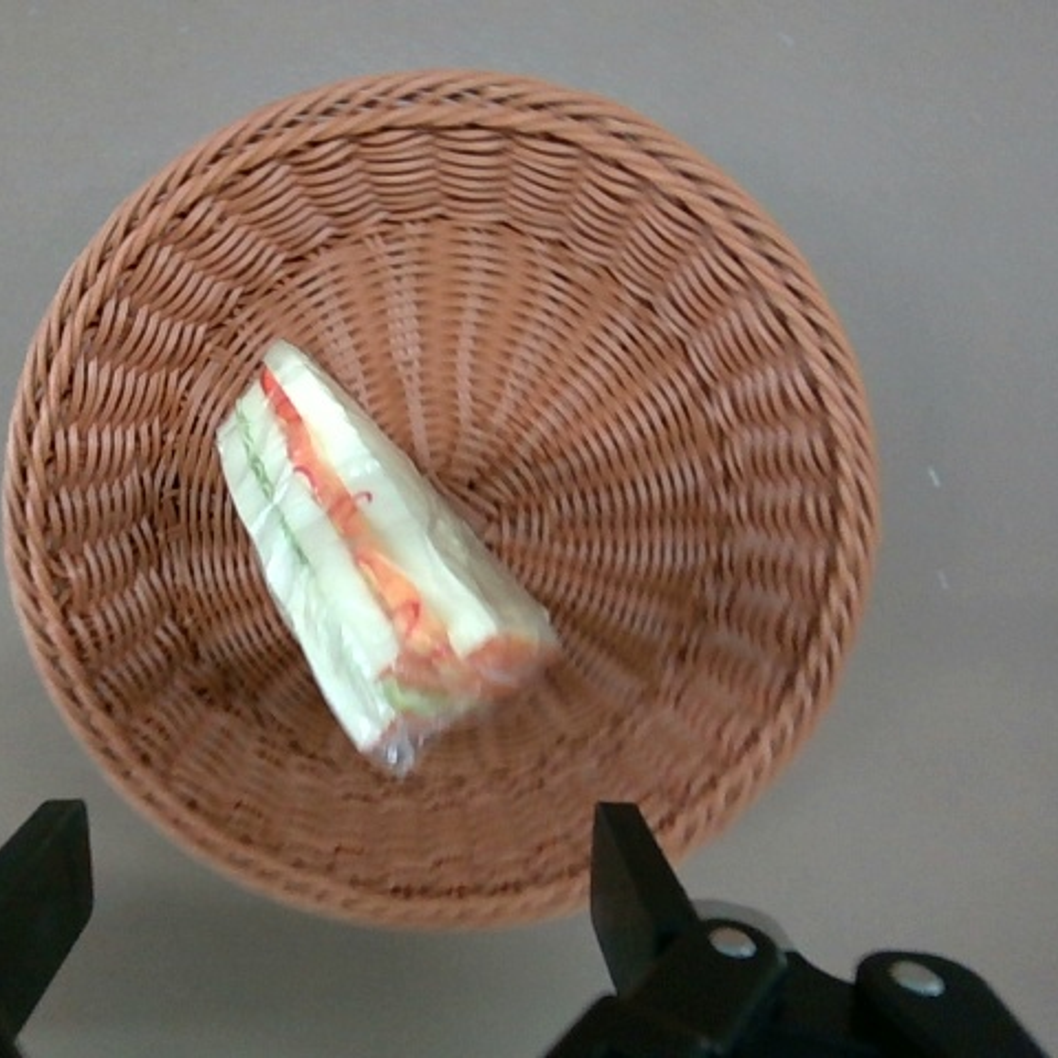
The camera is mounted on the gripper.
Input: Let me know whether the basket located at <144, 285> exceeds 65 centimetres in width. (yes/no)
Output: no
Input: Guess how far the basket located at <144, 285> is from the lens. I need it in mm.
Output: 280 millimetres from the camera.
